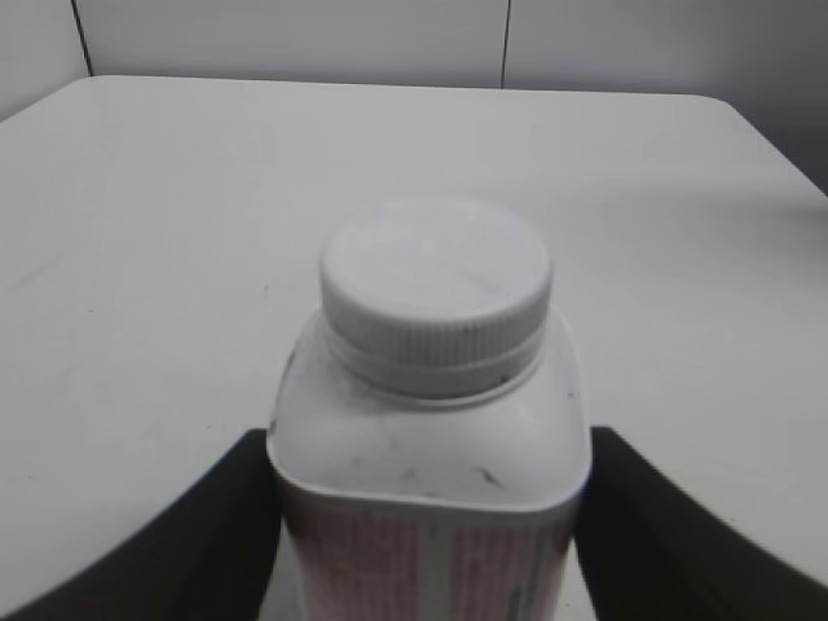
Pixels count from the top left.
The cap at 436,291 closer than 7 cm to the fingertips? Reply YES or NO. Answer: YES
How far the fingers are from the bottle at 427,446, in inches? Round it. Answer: I estimate 1 in.
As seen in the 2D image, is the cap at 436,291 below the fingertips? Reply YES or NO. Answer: NO.
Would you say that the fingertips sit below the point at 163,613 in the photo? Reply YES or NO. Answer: NO.
